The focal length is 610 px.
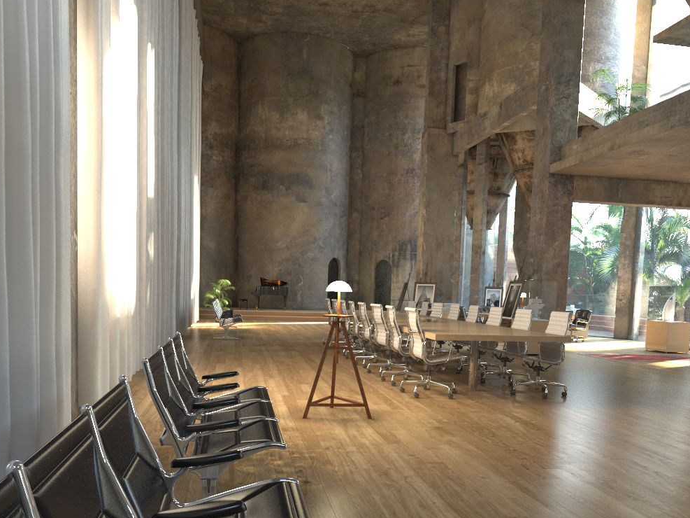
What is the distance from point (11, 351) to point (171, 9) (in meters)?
9.80

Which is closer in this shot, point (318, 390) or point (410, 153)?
point (318, 390)

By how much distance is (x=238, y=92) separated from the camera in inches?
1091

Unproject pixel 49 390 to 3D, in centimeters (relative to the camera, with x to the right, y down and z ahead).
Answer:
(-190, 84, 389)

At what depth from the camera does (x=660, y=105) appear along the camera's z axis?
10573 millimetres

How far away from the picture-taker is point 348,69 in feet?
91.6

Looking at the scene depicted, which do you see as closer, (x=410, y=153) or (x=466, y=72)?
(x=466, y=72)

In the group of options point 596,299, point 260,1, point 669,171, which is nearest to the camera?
point 669,171

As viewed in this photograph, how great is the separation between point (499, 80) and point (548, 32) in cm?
369

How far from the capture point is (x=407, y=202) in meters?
27.1

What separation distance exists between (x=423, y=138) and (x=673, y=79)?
10.7 metres

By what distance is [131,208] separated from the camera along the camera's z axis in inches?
276

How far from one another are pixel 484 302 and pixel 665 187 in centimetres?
995

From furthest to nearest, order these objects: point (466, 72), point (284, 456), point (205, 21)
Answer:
point (205, 21)
point (466, 72)
point (284, 456)

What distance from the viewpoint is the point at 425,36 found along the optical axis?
2644 centimetres

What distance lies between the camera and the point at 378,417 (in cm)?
571

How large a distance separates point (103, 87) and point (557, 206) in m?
10.3

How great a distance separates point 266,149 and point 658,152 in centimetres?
1758

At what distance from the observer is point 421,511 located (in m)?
3.21

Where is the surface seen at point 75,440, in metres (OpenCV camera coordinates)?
(-0.69, 0.46, 1.54)

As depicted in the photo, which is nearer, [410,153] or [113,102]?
[113,102]

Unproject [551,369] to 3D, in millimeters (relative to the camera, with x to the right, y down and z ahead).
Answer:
(3450, 1831, 10108)

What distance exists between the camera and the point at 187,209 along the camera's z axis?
1522 centimetres
